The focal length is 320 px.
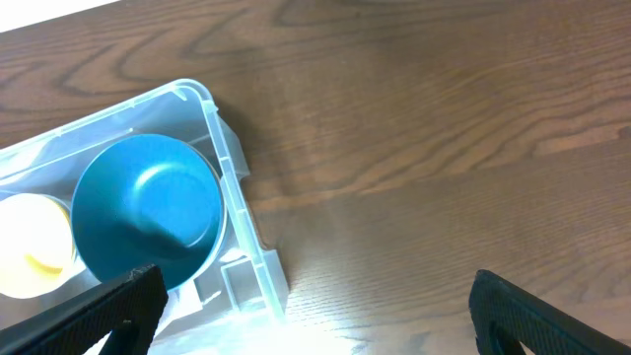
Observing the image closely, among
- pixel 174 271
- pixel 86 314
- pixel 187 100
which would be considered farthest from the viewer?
pixel 174 271

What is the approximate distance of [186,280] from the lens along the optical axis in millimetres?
313

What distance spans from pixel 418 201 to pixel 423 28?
0.228 meters

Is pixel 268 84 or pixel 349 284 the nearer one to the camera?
pixel 349 284

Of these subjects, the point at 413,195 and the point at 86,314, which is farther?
the point at 413,195

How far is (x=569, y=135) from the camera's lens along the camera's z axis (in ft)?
1.280

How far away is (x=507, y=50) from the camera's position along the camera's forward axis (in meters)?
0.406

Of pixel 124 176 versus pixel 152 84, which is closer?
pixel 124 176

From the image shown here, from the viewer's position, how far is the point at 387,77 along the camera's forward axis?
418 millimetres

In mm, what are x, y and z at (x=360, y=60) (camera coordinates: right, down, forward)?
(63, -153, 424)

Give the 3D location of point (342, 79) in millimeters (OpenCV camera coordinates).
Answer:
(40, -128, 424)

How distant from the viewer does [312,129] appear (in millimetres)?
422

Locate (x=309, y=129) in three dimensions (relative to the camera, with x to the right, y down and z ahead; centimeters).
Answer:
(-0.5, -6.1, 42.3)

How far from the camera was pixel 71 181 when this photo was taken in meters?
0.409

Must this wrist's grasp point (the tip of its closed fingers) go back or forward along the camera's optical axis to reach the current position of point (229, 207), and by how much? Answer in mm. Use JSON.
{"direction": "forward", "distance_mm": 213}

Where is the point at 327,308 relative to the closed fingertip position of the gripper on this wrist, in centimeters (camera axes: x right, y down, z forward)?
(1.9, 13.1, 30.7)

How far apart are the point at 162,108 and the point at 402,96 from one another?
287 mm

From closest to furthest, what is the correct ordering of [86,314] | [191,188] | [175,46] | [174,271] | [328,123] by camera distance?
[86,314], [174,271], [191,188], [328,123], [175,46]

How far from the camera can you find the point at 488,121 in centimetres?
40.1

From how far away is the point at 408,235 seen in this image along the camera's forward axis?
0.400 meters

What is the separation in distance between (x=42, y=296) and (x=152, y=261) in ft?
0.677

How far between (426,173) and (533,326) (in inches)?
13.89

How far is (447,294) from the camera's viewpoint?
0.390 m

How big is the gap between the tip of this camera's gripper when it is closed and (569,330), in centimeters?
6.0

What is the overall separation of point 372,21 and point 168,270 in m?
0.401

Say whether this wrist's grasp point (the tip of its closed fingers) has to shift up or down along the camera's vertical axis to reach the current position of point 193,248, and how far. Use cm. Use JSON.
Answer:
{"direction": "down", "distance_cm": 5.3}

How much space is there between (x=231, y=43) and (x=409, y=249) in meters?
0.365
